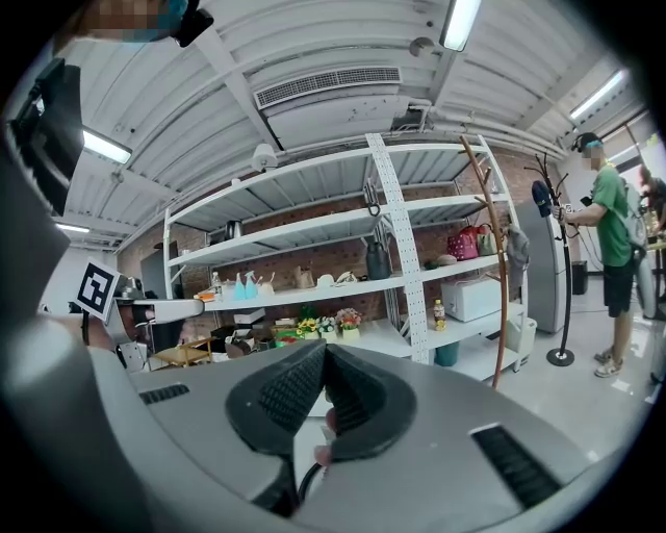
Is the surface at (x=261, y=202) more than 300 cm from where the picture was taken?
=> No.
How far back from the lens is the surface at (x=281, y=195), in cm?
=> Approx. 129.9 cm.
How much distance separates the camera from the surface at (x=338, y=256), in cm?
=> Approx. 154.3 cm.
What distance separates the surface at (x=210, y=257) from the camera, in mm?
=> Approx. 1167 mm.
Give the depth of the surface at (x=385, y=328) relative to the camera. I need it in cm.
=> Approx. 118.7 cm.
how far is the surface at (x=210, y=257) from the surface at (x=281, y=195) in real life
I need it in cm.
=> Approx. 82.8 cm.
